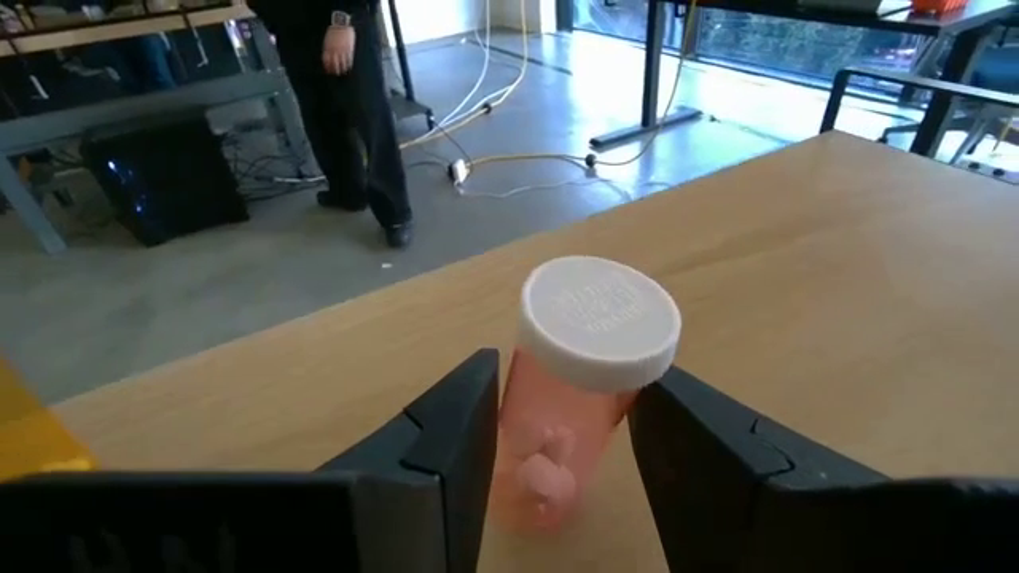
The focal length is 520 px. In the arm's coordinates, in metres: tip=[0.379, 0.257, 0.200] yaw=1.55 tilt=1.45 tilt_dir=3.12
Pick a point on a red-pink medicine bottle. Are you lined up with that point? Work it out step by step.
Red-pink medicine bottle: at (577, 374)
Spot straight below the gripper: (561, 380)
Gap right in the image ≈ 0.000 m
Gap up in the image ≈ -0.019 m
Image right, in the arm's axes = (cos(yaw), sin(yaw)) = (cos(1.55), sin(1.55)) = (0.021, 1.000)
Image up, in the arm's axes = (-sin(yaw), cos(yaw)) = (-1.000, 0.021)
Move = gap right × image right + gap up × image up = 0.000 × (0.021, 1.000) + (-0.019) × (-1.000, 0.021) = (0.019, 0.000) m
Goal = tip + move = (0.379, 0.257) + (0.019, 0.000) = (0.398, 0.257) m
Length of the move = √(0.019² + 0.000²) = 0.019 m
Lined up (within 0.02 m)? 0.019 < 0.02, so yes
